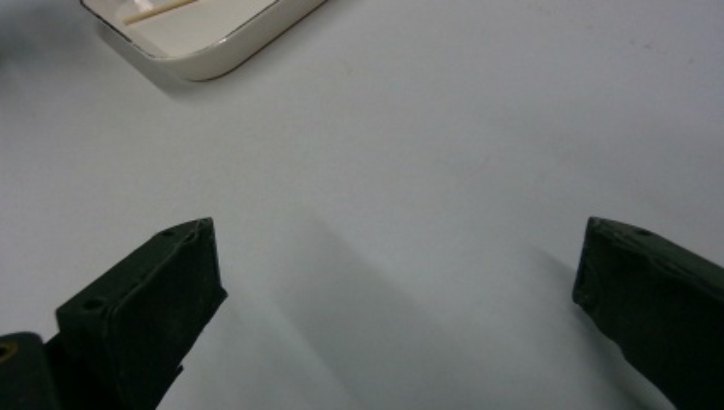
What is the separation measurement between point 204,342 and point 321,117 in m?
0.09

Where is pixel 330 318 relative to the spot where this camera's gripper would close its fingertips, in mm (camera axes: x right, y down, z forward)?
(-18, 24, -5)

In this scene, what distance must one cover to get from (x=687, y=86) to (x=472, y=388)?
0.13 meters

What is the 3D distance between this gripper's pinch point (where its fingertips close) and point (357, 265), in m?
0.01

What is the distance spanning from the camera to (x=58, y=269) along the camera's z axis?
0.452ft

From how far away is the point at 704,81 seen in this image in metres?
0.13

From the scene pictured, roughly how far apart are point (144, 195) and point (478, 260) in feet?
0.43

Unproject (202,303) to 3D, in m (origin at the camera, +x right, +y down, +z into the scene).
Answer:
(-0.036, 0.022, 0.083)

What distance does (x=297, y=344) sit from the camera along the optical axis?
0.10 m

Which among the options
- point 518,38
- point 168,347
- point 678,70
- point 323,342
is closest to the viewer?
point 168,347

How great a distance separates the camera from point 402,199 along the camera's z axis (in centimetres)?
12.5

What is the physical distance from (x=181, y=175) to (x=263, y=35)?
0.269 ft

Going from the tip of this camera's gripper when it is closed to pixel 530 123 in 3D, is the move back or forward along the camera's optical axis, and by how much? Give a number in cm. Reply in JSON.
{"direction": "forward", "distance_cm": 1.8}

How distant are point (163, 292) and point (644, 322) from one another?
0.297 feet

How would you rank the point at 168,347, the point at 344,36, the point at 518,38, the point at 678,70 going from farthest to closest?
the point at 344,36 → the point at 518,38 → the point at 678,70 → the point at 168,347

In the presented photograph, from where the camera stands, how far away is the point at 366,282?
111 mm

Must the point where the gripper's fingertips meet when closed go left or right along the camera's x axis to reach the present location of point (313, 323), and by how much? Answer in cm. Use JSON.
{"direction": "left", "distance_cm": 2.3}

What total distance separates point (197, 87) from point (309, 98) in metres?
0.06

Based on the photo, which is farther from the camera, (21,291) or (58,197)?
(58,197)

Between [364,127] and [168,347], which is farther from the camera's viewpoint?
[364,127]

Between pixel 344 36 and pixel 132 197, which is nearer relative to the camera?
pixel 132 197

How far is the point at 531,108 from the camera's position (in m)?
0.13

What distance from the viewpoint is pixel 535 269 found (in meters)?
0.10

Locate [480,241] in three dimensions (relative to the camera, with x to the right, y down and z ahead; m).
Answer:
(0.036, 0.011, 0.111)

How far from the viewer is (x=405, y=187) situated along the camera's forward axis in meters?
0.13

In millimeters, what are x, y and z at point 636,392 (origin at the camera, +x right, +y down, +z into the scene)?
(63, 43, 85)

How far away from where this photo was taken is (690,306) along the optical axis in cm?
6.1
